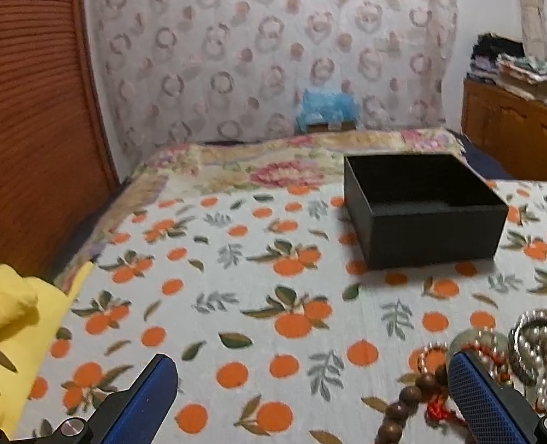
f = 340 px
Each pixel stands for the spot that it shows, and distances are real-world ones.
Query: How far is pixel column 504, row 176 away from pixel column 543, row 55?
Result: 123.9 cm
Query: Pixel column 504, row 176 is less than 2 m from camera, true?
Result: yes
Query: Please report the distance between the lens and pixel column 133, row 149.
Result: 216.6 cm
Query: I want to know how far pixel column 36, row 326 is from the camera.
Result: 43.5 cm
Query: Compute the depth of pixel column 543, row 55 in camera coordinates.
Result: 139.5 cm
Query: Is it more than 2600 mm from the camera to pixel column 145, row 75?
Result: no
